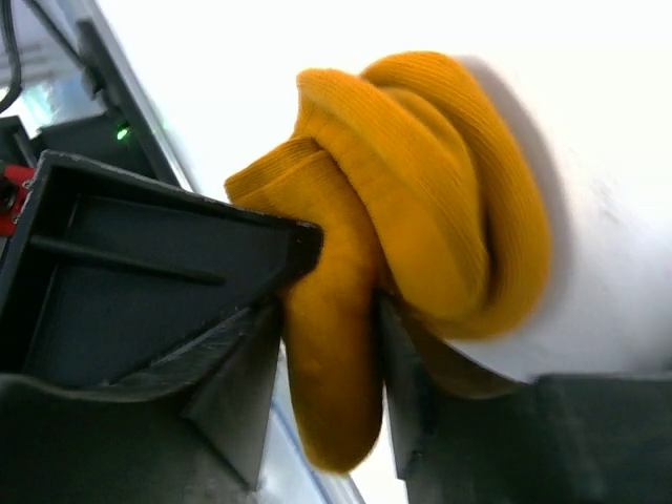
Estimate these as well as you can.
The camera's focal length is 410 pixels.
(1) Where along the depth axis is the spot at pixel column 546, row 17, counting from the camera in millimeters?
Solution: About 77 millimeters.
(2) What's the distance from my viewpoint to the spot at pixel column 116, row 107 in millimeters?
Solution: About 319 millimeters.
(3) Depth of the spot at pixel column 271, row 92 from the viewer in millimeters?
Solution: About 165 millimeters.
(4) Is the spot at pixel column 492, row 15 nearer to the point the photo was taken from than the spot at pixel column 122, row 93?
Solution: Yes.
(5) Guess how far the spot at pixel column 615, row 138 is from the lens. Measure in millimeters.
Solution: About 76 millimeters.
